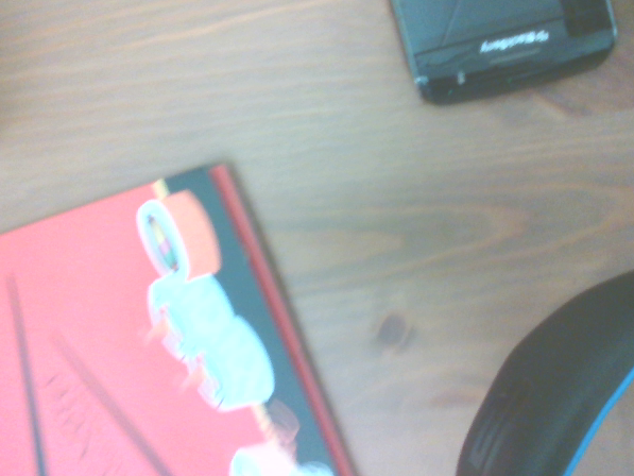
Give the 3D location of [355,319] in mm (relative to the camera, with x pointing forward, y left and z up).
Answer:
(246, -15, -31)

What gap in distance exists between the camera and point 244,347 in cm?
24.5

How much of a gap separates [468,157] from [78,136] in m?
0.143

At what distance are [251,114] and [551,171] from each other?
0.109 m

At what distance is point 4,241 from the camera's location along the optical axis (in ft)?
0.815

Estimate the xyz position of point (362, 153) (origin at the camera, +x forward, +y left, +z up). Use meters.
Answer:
(0.232, -0.017, 0.031)

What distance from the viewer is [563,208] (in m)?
0.229

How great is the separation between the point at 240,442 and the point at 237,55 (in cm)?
14.5

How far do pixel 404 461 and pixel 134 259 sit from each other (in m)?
0.131

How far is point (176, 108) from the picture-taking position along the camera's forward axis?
0.769 feet

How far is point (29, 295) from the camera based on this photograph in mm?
251

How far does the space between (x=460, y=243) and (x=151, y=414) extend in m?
0.135

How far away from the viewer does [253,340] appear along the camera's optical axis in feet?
0.802

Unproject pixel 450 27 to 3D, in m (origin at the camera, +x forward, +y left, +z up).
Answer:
(0.213, -0.044, 0.070)

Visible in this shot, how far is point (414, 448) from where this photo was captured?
0.255 meters

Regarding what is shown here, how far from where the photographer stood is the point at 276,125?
233 millimetres

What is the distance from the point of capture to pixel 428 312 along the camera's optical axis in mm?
243

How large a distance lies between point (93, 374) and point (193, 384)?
3.9 centimetres
